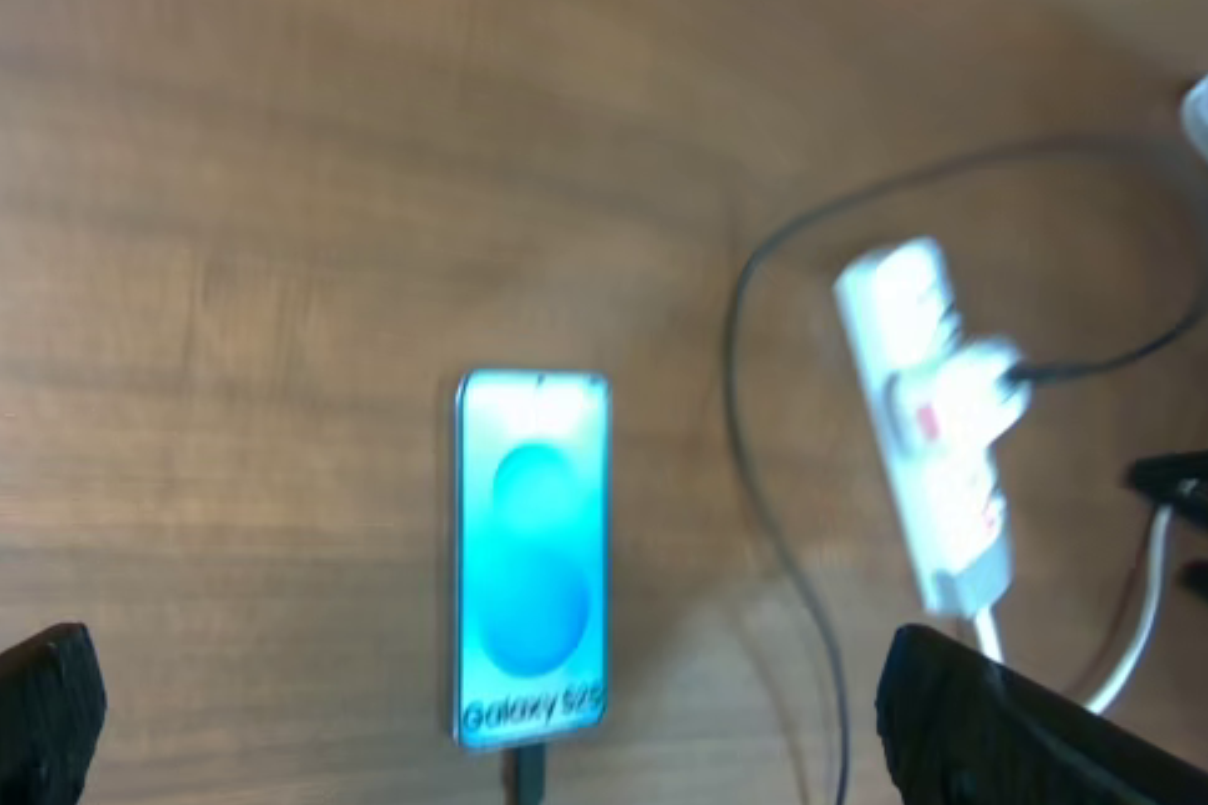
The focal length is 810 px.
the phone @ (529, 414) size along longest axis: 14.9 centimetres
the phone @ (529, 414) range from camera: 33.2 centimetres
